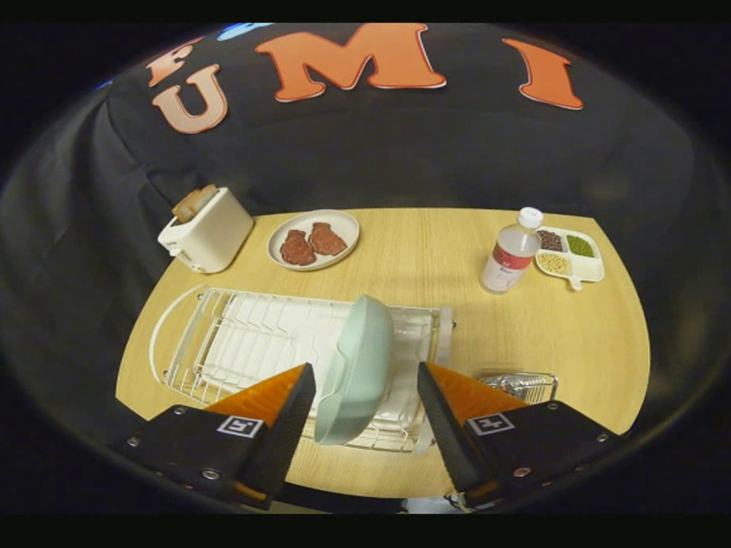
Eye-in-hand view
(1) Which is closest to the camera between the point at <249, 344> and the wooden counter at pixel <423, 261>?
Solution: the point at <249, 344>
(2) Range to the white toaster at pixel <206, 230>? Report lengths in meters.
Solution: 0.430 meters
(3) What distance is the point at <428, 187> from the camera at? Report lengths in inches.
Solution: 20.5 inches
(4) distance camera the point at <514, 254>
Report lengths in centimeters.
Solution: 28.0 centimeters
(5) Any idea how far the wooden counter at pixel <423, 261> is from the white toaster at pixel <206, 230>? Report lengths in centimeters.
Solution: 43.9 centimeters
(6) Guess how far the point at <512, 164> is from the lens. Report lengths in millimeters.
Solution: 432 millimeters
